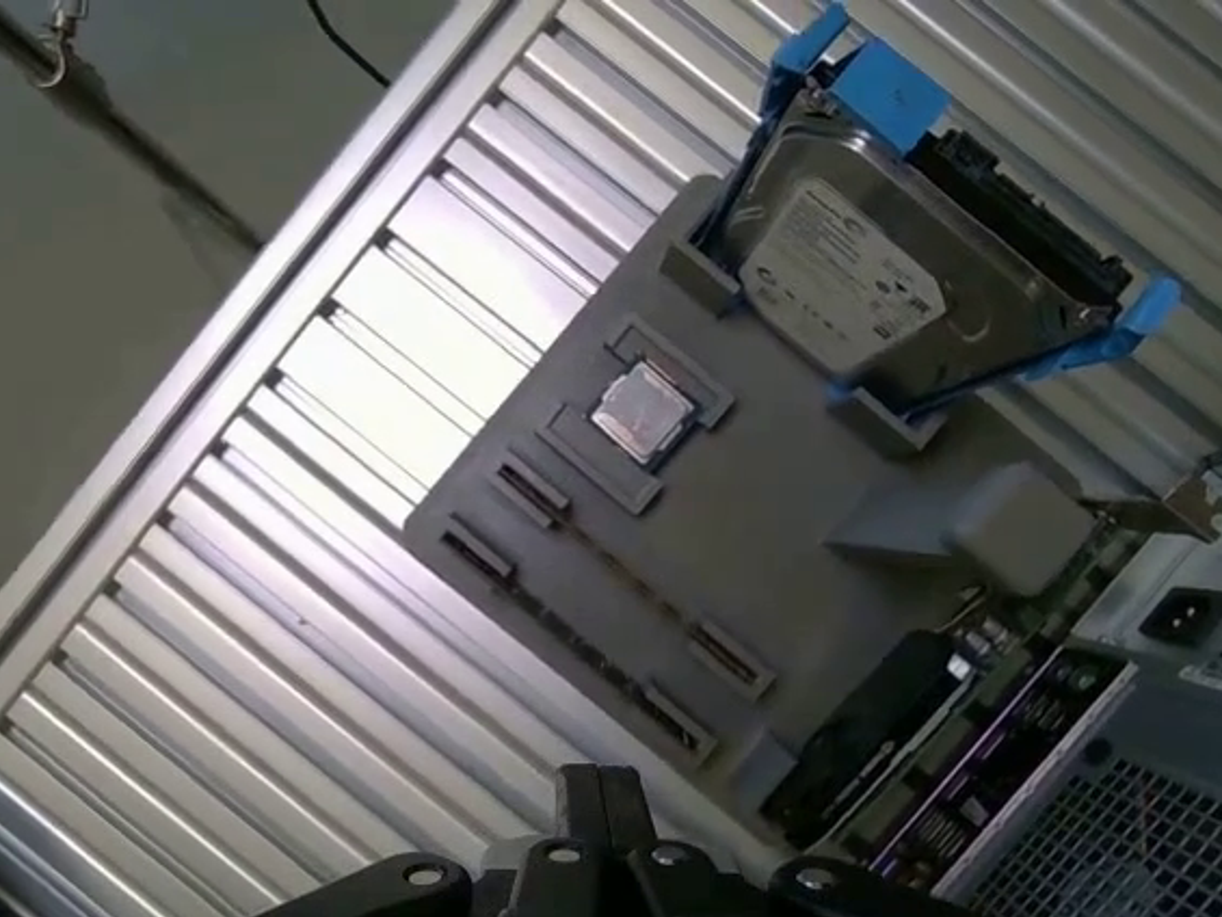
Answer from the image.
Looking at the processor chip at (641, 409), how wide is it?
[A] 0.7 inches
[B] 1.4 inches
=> B
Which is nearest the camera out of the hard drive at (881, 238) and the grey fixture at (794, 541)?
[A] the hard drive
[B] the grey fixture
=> A
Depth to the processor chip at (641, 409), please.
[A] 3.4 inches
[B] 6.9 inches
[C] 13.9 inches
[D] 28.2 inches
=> C
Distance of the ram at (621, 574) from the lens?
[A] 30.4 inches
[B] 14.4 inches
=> B
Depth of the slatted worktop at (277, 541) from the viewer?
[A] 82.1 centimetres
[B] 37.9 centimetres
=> B
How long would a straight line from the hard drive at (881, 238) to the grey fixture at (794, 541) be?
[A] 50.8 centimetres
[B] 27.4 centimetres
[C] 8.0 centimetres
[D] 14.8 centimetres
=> D
